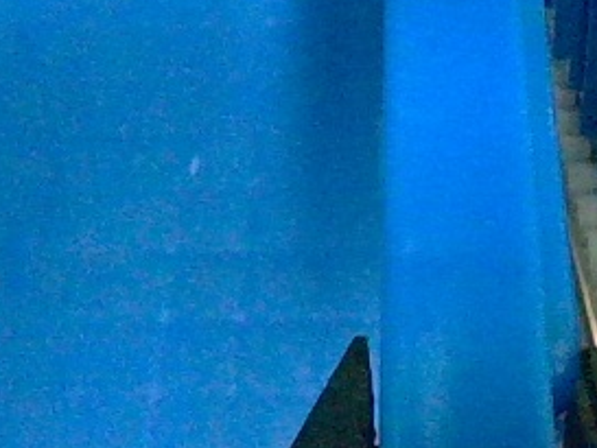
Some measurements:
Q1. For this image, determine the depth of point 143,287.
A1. 26.3 cm.

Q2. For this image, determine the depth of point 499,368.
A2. 8.0 cm.

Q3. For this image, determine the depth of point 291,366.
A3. 24.6 cm.

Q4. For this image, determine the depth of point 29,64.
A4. 30.1 cm.

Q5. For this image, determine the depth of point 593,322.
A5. 42.7 cm.

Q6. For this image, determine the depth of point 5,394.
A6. 25.5 cm.

